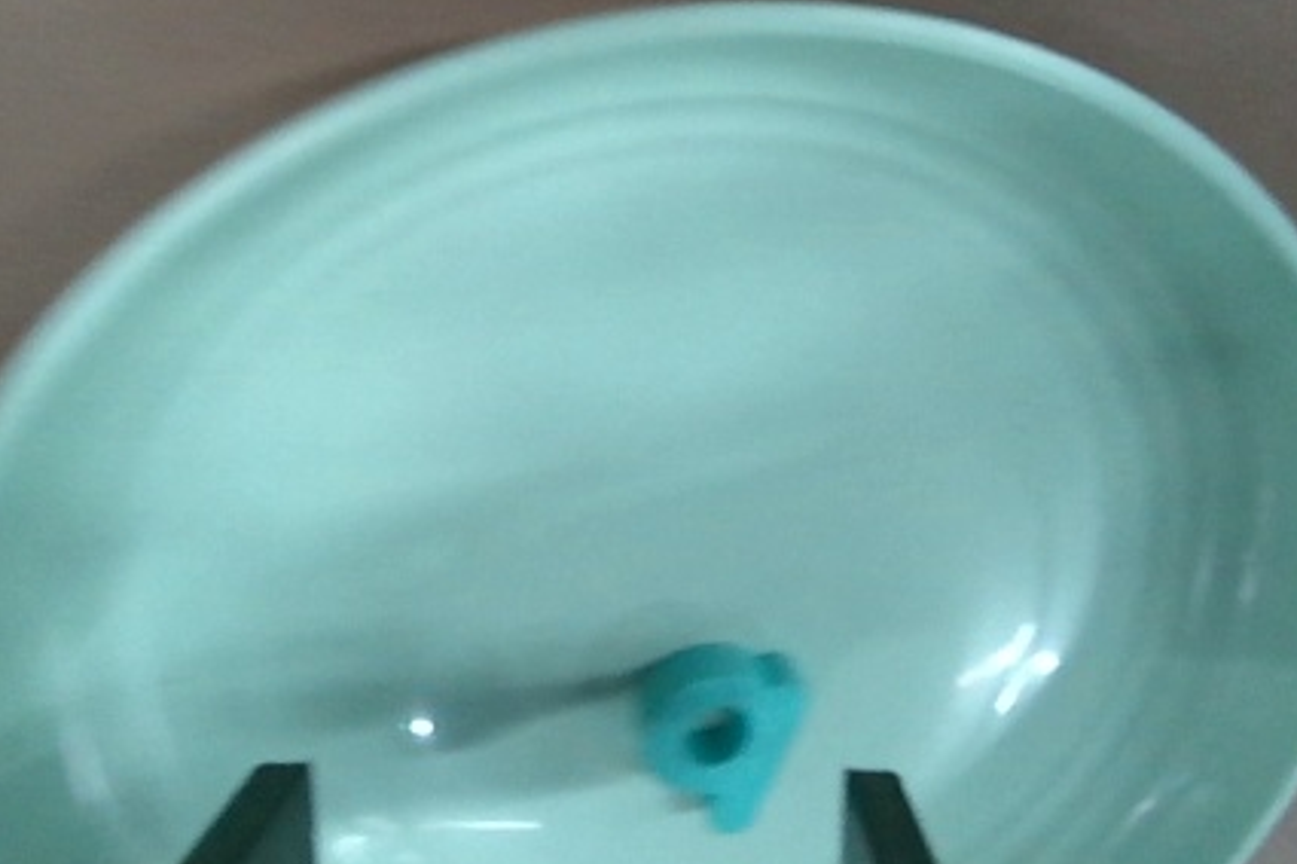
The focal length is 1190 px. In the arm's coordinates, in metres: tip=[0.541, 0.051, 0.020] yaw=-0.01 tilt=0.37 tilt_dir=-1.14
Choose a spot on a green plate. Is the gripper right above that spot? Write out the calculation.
Green plate: pixel (1145, 264)
Spot straight below the gripper: (569, 720)
Gap right in the picture ≈ 0.076 m
Gap up in the picture ≈ 0.073 m
Picture right, in the arm's axes = (cos(yaw), sin(yaw)) = (cos(-0.01), sin(-0.01)) = (1.000, -0.010)
Picture up, in the arm's axes = (-sin(yaw), cos(yaw)) = (0.010, 1.000)
Move = gap right × picture right + gap up × picture up = 0.076 × (1.000, -0.010) + 0.073 × (0.010, 1.000) = (0.077, 0.072) m
Target = tip + move = (0.541, 0.051) + (0.077, 0.072) = (0.618, 0.123) m
Length of the move = √(0.077² + 0.072²) = 0.105 m
Lined up (within 0.02 m)? 0.105 ≥ 0.02, so no
